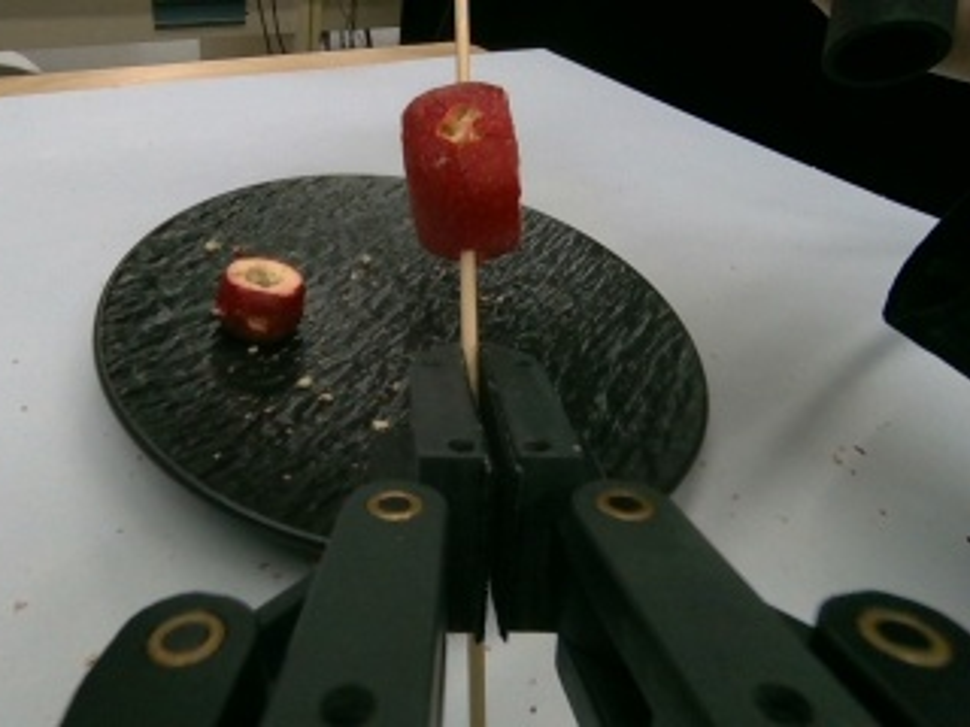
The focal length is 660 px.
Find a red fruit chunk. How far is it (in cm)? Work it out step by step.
Position in the image: (262, 283)
Edges: (216, 299), (301, 299)
Span in the image = 301 - 216 = 85 px
Actual span ≈ 2.8 cm
Distance from the camera = focal length × actual span / span in the image = 660 × 2.8 / 85 = 21.7 cm
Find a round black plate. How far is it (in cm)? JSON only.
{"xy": [259, 416], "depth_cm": 19.8}
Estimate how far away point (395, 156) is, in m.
0.388
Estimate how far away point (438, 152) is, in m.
0.088
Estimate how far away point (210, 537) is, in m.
0.178
